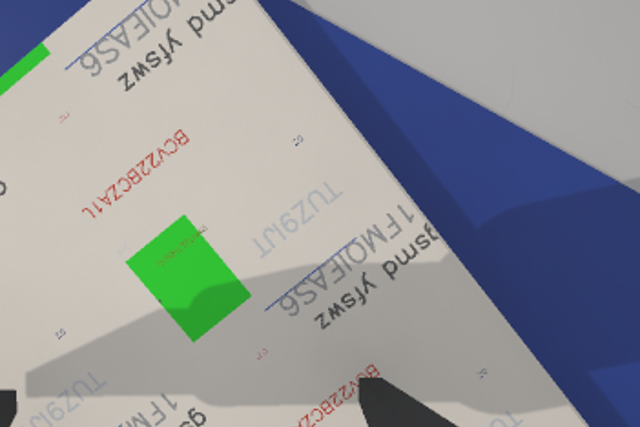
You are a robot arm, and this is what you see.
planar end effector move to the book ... Left by 2 mm, up by 34 mm.
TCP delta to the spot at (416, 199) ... Right by 68 mm, up by 51 mm, forward by 22 mm.
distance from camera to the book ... 158 mm.
